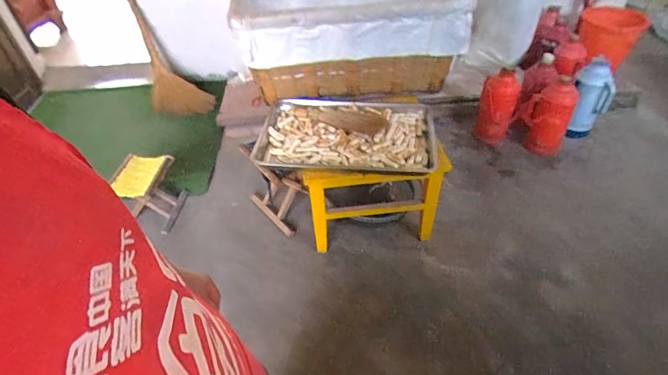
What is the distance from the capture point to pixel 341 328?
137.7 centimetres

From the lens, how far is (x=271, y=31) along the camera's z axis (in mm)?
1249

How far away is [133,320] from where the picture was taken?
22.3cm

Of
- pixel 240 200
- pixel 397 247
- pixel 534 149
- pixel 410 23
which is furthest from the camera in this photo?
pixel 534 149

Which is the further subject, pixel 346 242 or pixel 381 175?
pixel 346 242

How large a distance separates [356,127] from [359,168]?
211 millimetres

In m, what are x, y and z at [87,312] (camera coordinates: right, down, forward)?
(-0.125, 0.063, 0.198)

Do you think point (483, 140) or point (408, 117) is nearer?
point (408, 117)

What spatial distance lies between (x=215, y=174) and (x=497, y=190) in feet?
4.380

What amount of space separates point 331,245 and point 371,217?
237 mm

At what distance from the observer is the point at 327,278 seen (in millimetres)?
1505

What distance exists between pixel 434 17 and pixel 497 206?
0.868 m

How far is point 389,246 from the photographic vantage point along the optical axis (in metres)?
1.596

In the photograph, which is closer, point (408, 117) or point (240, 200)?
point (408, 117)

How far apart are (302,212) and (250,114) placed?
0.775m

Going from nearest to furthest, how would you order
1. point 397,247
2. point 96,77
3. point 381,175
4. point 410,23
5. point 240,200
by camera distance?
point 381,175 → point 410,23 → point 397,247 → point 240,200 → point 96,77

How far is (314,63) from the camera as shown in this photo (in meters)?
1.423

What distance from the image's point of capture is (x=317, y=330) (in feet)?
4.520

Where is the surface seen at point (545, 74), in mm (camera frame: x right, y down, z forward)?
(1013, -542, 1871)

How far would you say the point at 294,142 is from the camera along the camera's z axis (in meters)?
1.343

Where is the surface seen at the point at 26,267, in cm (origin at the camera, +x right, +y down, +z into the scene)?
(-15.6, 4.1, 19.8)

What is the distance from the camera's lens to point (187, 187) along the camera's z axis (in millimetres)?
1838

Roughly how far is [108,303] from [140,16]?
8.476ft
